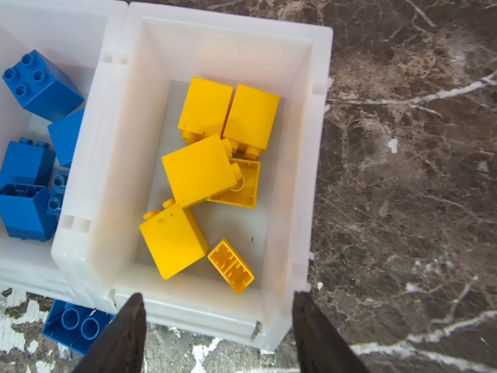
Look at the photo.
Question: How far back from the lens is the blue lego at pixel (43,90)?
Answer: Around 7.6 inches

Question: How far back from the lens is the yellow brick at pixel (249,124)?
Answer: Around 7.3 inches

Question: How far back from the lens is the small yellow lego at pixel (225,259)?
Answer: Around 7.3 inches

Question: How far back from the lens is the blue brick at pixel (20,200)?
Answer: Around 7.4 inches

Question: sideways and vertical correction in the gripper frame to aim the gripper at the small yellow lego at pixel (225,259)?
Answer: 0.3 inches to the right, 2.2 inches down

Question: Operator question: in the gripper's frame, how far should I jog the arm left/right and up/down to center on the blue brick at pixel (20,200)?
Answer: 5.4 inches to the left, 0.9 inches down

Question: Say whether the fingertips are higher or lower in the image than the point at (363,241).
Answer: Lower

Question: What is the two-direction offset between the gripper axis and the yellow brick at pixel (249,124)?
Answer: 1.0 inches to the right, 0.9 inches up

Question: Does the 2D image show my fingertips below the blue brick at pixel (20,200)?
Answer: Yes

